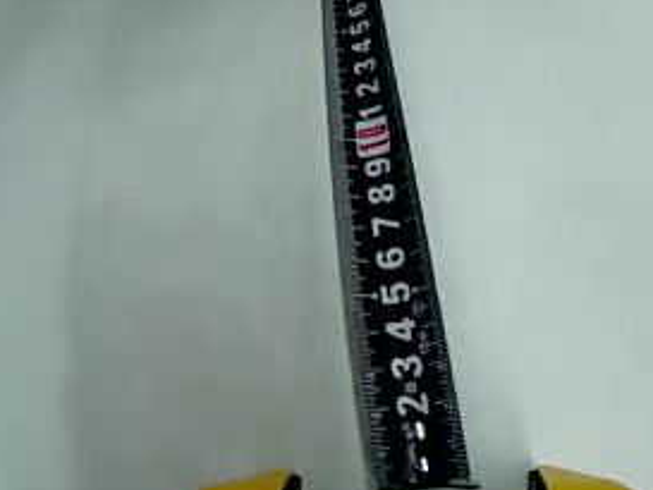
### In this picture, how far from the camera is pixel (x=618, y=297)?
14 cm

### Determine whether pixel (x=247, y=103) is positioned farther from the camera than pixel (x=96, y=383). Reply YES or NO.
YES

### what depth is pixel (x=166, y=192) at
17 cm

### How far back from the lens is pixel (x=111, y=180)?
18 cm

